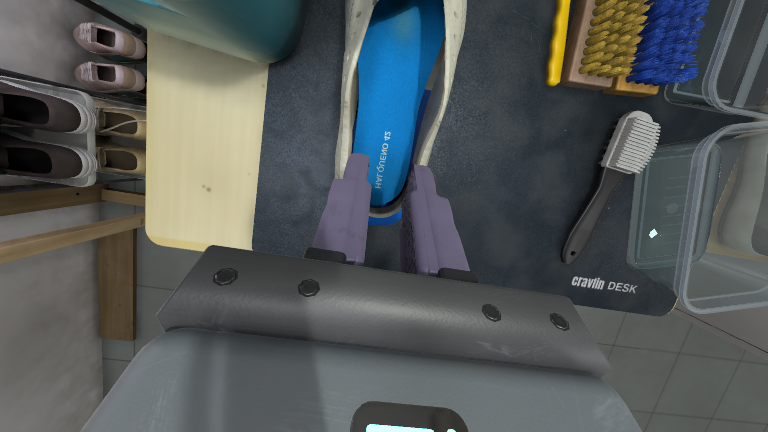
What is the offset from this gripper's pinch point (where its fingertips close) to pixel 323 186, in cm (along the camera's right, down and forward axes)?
(-6.2, -1.1, 12.2)

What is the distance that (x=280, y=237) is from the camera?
28.2cm

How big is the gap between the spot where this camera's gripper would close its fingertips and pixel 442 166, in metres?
0.143

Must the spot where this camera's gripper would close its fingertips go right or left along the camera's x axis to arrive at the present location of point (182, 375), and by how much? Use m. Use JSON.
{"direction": "left", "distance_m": 0.033}

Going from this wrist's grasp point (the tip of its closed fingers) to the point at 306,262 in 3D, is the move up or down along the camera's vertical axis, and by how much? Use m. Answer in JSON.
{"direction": "down", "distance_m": 0.030}

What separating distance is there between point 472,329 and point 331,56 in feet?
0.871

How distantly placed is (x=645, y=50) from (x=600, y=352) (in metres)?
0.306

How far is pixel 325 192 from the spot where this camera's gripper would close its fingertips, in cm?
13.8

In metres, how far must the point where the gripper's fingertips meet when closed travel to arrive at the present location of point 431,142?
0.068

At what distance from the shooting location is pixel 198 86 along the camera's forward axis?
25.0 cm

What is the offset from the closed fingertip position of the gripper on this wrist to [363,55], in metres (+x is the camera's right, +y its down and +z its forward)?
(-0.019, -0.116, 0.078)

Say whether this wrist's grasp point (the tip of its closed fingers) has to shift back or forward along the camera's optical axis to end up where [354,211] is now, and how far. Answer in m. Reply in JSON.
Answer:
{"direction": "back", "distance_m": 0.050}

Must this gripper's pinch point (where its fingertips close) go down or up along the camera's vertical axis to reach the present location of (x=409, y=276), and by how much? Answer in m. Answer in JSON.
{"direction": "down", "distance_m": 0.034}

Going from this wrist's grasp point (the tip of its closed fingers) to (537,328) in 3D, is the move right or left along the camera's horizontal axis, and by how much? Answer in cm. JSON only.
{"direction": "right", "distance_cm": 3.5}

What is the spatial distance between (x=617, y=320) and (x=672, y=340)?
0.285 meters

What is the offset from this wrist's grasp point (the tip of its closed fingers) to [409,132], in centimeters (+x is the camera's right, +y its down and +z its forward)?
(2.2, -5.8, 9.9)

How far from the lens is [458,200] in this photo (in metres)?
0.287

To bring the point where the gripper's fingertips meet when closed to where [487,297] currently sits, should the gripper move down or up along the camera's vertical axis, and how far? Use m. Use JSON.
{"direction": "down", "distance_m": 0.040}

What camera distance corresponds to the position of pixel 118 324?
949 millimetres

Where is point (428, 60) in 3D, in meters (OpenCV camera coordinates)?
(0.039, -0.137, 0.240)
